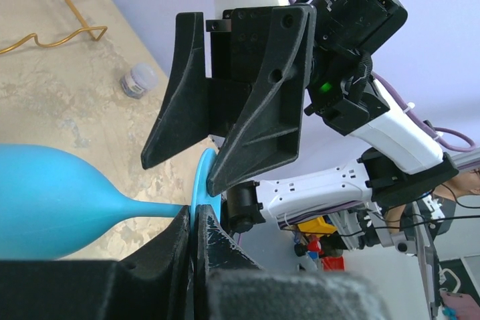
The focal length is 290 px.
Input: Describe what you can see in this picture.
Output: A blue kitchen utensil is held near a pale tabletop with a small clear container and a gold-coloured wire object on it, while a white and black robot arm reaches in from the right in front of a cluttered background.
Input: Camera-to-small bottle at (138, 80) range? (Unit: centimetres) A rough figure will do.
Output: ~59 cm
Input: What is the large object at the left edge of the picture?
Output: It is a blue utensil with a broad, rounded head, like a spatula or spoon.
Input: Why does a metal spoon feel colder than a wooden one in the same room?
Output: Metal conducts heat away from your hand faster than wood does.
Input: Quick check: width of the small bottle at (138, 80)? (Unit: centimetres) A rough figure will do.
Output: ~5 cm
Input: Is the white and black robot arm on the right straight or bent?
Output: The arm is bent at its joints.
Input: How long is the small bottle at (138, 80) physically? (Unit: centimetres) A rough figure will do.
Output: ~8 cm
